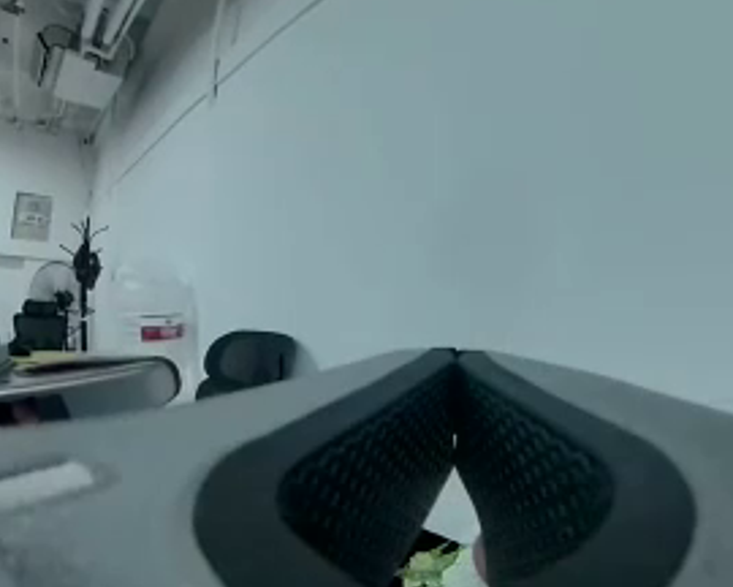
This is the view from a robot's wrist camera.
1. For this image, determine the depth of pixel x=457, y=300.
[a] 214.2 centimeters [b] 74.9 centimeters [c] 126.7 centimeters [d] 362.1 centimeters
b
2. For this image, determine the depth of pixel x=427, y=107.
[a] 76.2 centimeters [b] 53.1 centimeters
a
3. For this image, determine the depth of pixel x=96, y=167.
[a] 807.7 centimeters [b] 422.6 centimeters
b
